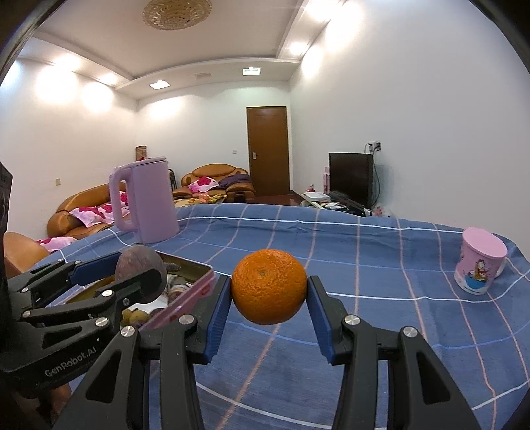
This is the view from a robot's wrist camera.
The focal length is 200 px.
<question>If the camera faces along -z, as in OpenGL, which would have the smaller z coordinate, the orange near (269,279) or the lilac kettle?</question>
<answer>The lilac kettle.</answer>
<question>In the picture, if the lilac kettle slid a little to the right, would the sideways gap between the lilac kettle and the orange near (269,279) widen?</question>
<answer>No.</answer>
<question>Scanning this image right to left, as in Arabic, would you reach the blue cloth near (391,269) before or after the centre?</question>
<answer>Before.</answer>
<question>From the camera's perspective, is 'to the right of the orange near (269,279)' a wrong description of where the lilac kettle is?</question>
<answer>Yes.</answer>
